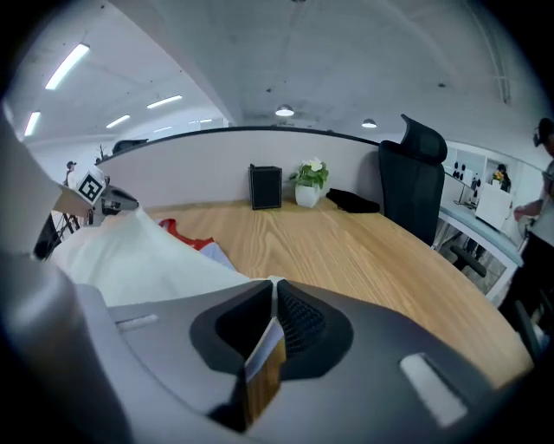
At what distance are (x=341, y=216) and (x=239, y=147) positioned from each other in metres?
0.376

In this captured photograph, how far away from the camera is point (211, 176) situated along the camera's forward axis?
1.335ft

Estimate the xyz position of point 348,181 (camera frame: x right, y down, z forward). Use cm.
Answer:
(30.2, -15.1, 49.6)

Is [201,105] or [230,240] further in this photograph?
[201,105]

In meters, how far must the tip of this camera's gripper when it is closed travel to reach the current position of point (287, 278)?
0.072

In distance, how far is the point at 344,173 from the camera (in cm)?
47.7

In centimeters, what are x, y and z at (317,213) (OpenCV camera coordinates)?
(11.7, -1.2, 36.2)

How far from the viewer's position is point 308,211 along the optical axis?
1.241 ft

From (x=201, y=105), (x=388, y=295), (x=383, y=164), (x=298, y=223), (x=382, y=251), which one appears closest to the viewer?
(x=388, y=295)

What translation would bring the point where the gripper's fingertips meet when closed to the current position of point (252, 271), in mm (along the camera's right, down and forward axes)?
(-27, 24, 72)

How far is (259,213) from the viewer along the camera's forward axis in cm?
35.7

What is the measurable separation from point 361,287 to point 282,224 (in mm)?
205

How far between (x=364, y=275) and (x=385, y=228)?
204 millimetres

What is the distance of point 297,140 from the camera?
1.317 feet

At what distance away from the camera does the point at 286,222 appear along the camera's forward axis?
0.314m

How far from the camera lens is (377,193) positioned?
54.3 centimetres

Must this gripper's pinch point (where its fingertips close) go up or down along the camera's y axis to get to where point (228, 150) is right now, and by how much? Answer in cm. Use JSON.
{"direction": "up", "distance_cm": 27.0}

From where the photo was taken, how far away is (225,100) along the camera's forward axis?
2462mm

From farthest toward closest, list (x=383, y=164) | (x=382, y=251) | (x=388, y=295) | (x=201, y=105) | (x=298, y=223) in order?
(x=201, y=105), (x=383, y=164), (x=298, y=223), (x=382, y=251), (x=388, y=295)

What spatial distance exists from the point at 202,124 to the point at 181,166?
17.684 ft

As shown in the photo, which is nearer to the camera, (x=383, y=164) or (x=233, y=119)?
(x=383, y=164)

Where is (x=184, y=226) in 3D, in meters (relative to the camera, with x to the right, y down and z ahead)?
(-0.225, 0.022, 0.284)

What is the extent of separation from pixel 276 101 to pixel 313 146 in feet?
17.634

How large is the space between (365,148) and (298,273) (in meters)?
0.565

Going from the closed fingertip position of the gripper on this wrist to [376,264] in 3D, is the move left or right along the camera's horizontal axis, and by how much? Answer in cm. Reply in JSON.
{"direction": "right", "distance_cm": 17.5}

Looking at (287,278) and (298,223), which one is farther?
(298,223)

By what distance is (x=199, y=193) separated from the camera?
0.424m
